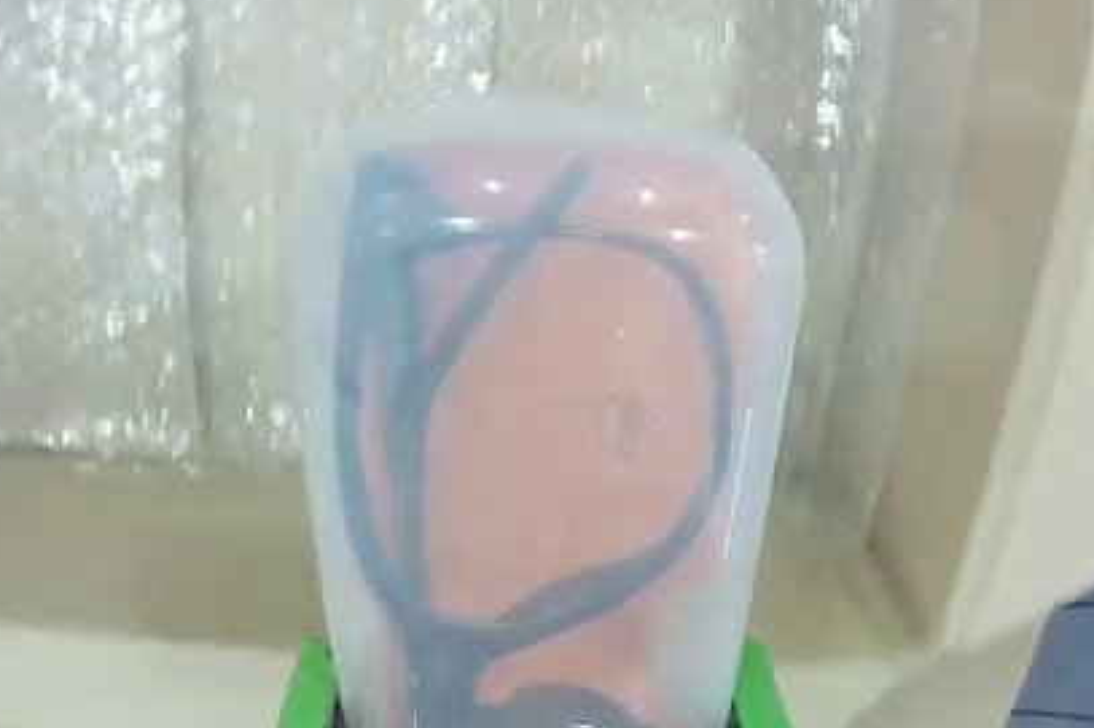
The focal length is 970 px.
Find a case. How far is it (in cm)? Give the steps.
Pixel: (544, 565)
Edge pixels: (314, 539), (752, 593)
Size in pixels = √((752 − 314)² + (593 − 539)²) = 441 px
Actual size ≈ 5.8 cm
Depth = focal length × actual size / size in pixels = 970 × 5.8 / 441 = 12.8 cm
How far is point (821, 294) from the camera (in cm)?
29.8
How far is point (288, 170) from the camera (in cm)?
27.3
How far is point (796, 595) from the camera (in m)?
0.28
